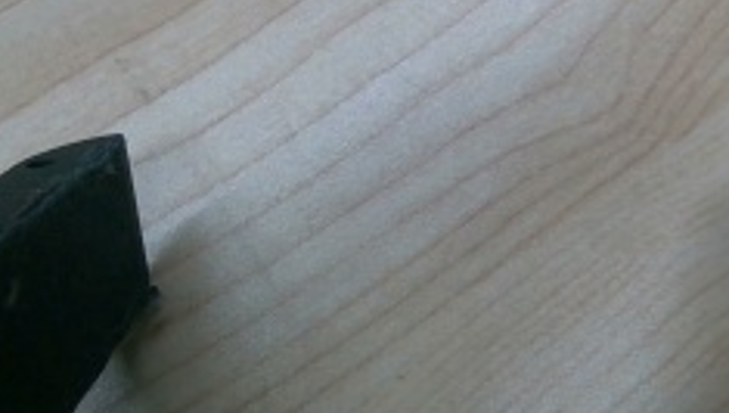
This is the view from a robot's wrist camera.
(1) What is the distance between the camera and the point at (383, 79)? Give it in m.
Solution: about 0.117 m
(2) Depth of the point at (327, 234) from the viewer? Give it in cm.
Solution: about 10.9 cm
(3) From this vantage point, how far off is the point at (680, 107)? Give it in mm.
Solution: about 111 mm
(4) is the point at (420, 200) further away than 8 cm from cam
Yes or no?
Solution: yes
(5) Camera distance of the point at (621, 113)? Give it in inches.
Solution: about 4.4 in
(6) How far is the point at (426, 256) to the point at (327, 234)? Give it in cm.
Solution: about 1.6 cm
